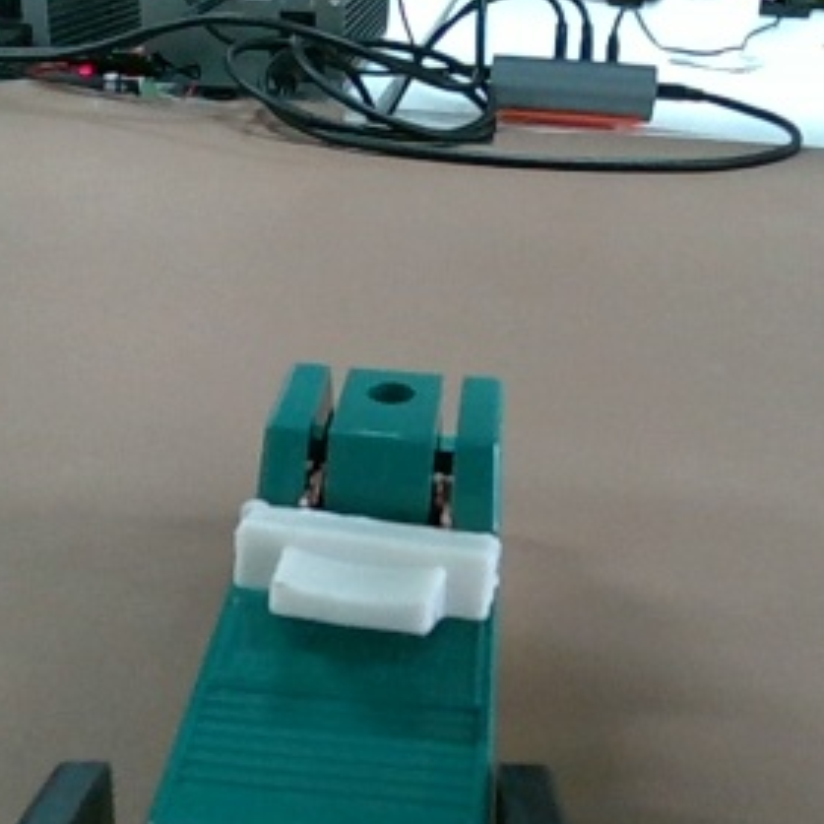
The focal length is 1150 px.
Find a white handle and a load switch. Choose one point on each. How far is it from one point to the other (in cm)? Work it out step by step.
White handle: at (373, 568), depth ~ 16.3 cm
Load switch: at (347, 695), depth ~ 16.2 cm
Difference in the image plane ~ 1.8 cm
Depth difference = 16.3 - 16.2 = 0.1 cm
Total distance = sqrt(difference in the image plane**2 + depth difference**2) = sqrt(1.8**2 + 0.1**2) = 1.8 cm
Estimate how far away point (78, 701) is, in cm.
20.3
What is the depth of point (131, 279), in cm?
39.0
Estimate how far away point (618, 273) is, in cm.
41.5
